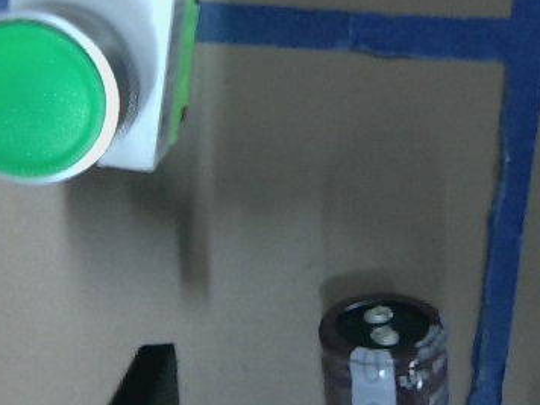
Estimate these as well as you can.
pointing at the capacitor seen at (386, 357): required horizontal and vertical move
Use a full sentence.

The gripper is lined up with the capacitor seen at (386, 357) once it moves 0.0 cm right and 0.4 cm up.

